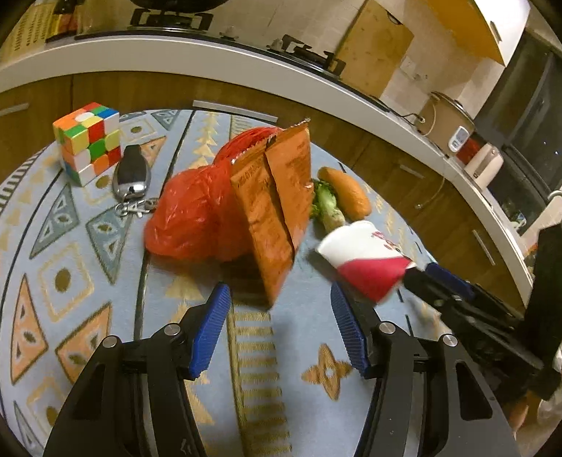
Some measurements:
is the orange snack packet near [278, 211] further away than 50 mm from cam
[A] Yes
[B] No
A
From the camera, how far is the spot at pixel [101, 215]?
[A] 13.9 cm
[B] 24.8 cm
A
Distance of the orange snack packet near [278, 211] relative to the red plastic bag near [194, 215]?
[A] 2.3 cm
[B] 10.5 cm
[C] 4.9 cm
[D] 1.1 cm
C
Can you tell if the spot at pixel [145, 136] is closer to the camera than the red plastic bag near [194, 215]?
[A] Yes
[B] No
B
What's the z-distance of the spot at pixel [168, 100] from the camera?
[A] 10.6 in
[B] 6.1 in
A
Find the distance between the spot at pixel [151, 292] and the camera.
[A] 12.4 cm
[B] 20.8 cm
A
